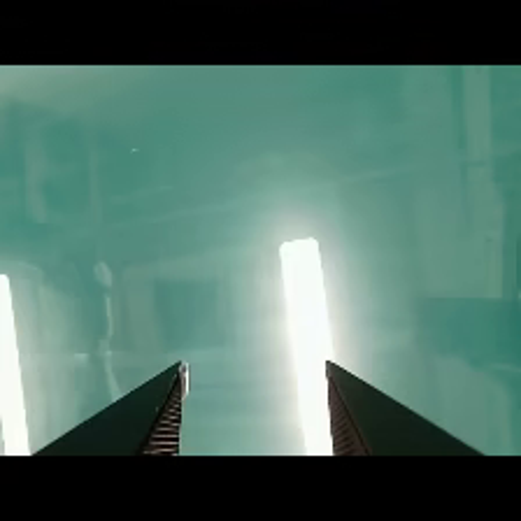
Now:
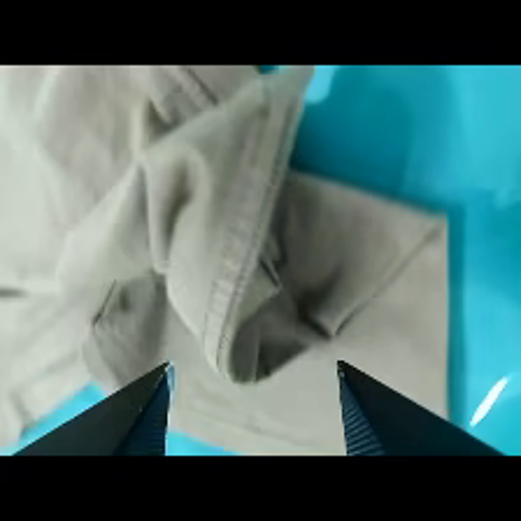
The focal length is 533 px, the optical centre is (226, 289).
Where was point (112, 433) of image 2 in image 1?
on the gripper
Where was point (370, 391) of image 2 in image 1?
on the gripper
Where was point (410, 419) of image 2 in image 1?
on the gripper
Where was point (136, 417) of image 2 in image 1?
on the gripper
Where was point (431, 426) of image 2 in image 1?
on the gripper
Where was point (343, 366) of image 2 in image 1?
on the gripper
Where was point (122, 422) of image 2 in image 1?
on the gripper
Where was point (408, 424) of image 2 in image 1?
on the gripper
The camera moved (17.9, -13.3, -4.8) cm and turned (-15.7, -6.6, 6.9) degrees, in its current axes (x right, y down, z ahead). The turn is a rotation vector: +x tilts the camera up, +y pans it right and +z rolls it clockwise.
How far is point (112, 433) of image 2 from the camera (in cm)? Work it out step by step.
In image 1: it moves with the camera, so can't triangulate
Depth ≈ 14.0 cm
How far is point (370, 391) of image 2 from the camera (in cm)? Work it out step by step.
In image 1: it moves with the camera, so can't triangulate
Depth ≈ 16.4 cm
